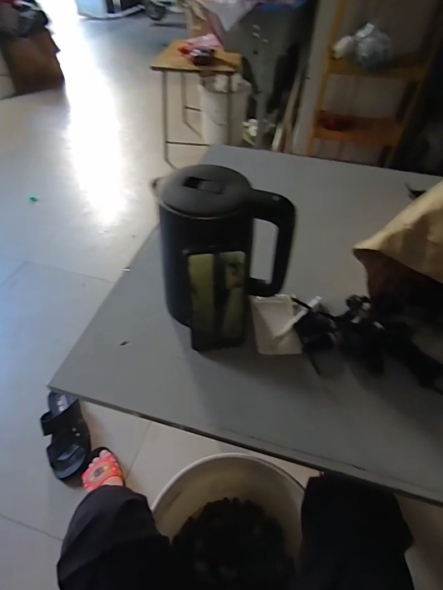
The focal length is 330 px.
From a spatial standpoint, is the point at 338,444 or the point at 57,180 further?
the point at 57,180

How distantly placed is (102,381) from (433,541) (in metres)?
0.884

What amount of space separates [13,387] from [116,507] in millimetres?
790

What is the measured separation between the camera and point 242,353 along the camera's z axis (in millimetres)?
499

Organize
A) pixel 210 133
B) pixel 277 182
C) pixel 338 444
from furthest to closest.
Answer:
pixel 210 133, pixel 277 182, pixel 338 444

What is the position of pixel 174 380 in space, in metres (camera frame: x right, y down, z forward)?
(-0.068, 0.123, 0.476)

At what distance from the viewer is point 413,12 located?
1.444 meters

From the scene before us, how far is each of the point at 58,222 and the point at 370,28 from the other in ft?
5.810

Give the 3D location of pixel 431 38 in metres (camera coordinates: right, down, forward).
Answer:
(0.880, -1.077, 1.396)

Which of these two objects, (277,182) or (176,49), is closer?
(277,182)

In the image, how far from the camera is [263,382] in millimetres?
472

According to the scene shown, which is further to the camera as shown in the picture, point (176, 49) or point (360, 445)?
point (176, 49)

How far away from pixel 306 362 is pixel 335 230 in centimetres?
33.7

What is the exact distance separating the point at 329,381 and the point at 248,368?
0.380 ft

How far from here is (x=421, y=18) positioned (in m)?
1.420

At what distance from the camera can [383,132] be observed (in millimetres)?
1697

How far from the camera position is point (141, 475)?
2.899ft

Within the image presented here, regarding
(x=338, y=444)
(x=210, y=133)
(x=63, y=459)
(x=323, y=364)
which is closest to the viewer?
(x=338, y=444)

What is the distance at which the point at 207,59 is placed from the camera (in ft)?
6.423

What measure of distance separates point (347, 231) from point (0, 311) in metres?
1.257

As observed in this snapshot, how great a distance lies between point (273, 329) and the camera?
0.515 metres

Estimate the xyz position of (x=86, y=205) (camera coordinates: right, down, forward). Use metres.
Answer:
(-0.784, -0.521, 1.933)

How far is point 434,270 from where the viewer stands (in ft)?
1.604
